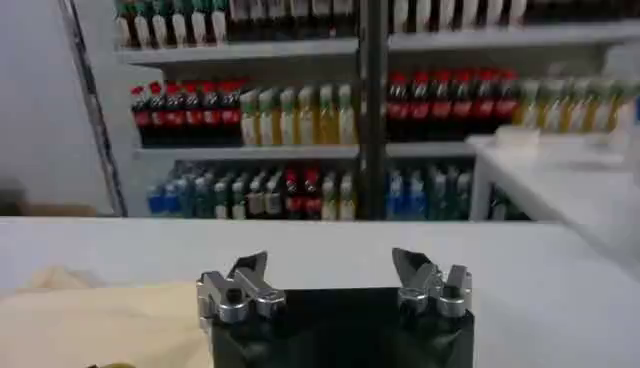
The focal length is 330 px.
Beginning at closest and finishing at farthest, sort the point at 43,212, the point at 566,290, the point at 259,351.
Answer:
the point at 259,351 → the point at 566,290 → the point at 43,212

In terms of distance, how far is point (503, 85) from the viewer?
1.092 m

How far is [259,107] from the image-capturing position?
1.232m

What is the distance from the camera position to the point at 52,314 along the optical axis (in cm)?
31.5

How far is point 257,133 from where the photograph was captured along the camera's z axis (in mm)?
1225

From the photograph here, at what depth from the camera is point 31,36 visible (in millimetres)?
1834

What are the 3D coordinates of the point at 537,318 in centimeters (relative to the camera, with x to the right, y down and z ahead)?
(18.8, 11.2, 28.8)

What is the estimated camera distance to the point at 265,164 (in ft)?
4.825

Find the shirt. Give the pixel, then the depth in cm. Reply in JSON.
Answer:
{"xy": [80, 320], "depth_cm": 30.6}

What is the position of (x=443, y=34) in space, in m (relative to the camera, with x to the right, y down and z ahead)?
(0.384, -0.500, 1.056)

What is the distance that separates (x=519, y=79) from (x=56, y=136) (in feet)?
8.095

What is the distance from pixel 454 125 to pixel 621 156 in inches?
19.44

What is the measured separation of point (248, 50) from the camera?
1.129 m

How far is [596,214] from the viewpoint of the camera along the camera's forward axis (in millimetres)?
474

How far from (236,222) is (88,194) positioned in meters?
2.114

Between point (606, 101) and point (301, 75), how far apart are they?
3.613 ft

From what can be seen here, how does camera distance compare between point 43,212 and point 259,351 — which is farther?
point 43,212

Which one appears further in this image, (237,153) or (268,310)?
(237,153)
